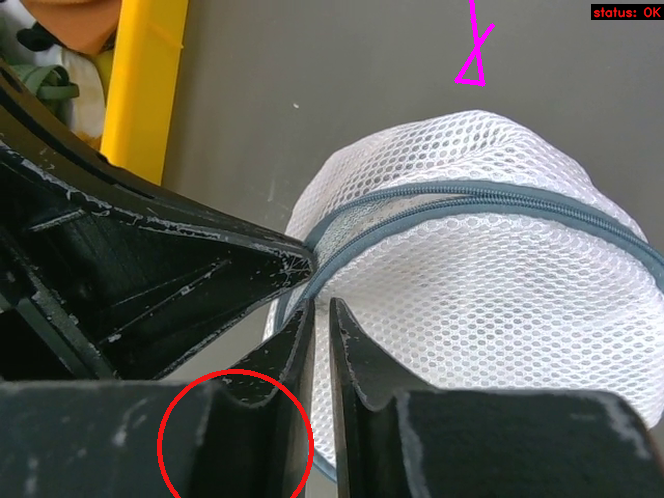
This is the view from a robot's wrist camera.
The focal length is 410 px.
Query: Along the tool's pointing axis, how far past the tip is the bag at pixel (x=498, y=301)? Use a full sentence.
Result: The remaining forward travel before the fingers are even with the bag at pixel (x=498, y=301) is 0.4 in.
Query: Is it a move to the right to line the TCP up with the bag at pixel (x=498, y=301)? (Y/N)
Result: Y.
